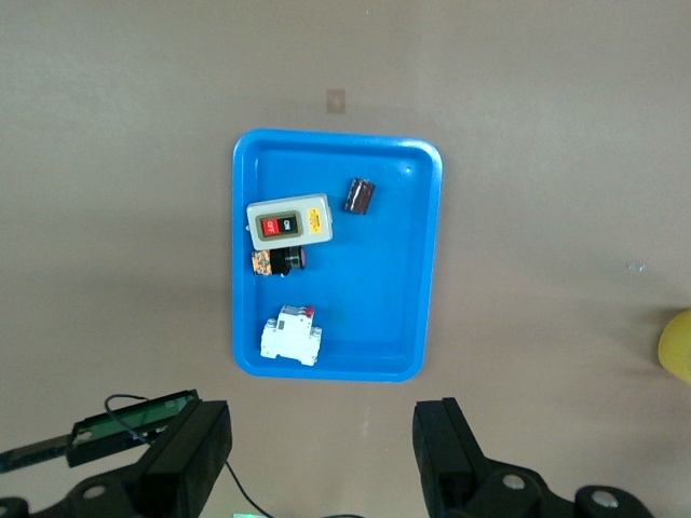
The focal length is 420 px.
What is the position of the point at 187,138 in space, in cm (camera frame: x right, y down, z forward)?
(-20.9, -16.2, 53.9)

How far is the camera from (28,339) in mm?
595

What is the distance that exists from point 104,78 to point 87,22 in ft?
0.211

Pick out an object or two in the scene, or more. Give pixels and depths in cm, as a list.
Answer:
- white block-shaped breaker (293, 338): 56.3 cm
- small dark cylinder (361, 195): 53.9 cm

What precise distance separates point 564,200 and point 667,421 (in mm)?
399

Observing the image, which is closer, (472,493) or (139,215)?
(472,493)

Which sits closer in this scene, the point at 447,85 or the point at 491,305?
the point at 447,85

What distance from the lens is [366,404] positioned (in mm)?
630

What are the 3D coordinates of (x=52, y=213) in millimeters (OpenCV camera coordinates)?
(-398, -68, 556)

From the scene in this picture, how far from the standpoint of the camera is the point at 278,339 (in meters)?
0.562

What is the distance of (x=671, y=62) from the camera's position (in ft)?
1.740

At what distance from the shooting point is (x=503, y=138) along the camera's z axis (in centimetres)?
54.7

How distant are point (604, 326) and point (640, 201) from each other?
18.4 cm

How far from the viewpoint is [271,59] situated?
52.0 centimetres

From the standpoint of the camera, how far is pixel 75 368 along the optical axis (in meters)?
0.607

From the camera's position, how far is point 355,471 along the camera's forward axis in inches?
25.83

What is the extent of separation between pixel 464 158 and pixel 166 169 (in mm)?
393

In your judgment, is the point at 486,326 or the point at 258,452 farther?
the point at 258,452
